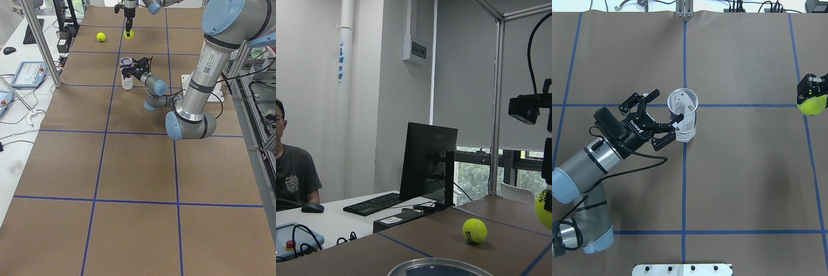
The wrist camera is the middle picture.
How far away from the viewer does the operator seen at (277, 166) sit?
57.1 inches

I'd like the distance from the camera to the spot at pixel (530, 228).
36.3 inches

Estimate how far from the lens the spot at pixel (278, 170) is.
57.1 inches

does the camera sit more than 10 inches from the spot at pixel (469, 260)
Yes

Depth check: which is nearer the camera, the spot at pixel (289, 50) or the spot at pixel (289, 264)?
The spot at pixel (289, 264)

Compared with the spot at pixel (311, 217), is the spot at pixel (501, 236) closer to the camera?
Yes

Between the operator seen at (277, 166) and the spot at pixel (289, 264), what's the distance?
39.5 inches

